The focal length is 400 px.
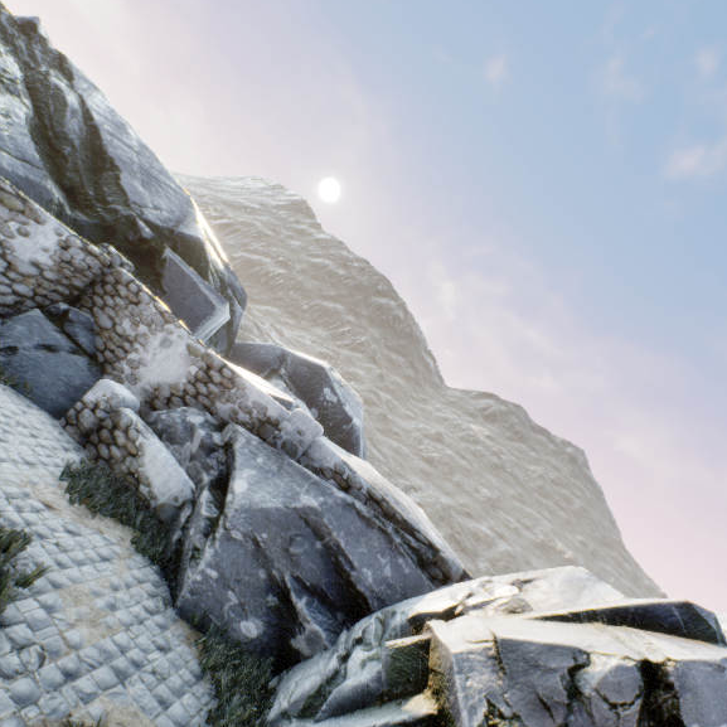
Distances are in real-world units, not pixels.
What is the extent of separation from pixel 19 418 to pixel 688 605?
1021cm

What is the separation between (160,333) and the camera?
9.04 m

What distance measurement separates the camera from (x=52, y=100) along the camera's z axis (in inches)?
479

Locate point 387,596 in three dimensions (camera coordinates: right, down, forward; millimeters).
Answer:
(391, 3941, 6780)

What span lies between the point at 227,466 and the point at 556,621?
18.2 ft

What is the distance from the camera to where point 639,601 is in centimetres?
507

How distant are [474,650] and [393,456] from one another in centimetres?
4302

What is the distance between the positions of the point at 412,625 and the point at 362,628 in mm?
772

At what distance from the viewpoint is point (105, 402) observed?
773cm

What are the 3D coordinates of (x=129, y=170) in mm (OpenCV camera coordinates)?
(-7710, -6306, 13049)

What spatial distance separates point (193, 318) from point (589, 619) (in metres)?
11.6

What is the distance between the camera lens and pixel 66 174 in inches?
459

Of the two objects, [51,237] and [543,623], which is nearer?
[543,623]

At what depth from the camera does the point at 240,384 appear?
864 cm

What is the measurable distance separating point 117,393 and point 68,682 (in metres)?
5.27

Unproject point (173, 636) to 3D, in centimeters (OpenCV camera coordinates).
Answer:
(-246, 353, 509)

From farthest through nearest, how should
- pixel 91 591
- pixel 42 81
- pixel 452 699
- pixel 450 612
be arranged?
pixel 42 81 → pixel 450 612 → pixel 91 591 → pixel 452 699

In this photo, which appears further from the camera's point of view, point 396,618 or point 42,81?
point 42,81

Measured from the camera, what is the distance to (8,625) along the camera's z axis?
364cm

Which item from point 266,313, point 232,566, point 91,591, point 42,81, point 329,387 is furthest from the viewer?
point 266,313

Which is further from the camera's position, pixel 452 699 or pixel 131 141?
pixel 131 141

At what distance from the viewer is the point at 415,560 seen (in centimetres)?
743

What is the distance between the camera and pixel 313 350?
65.5 metres
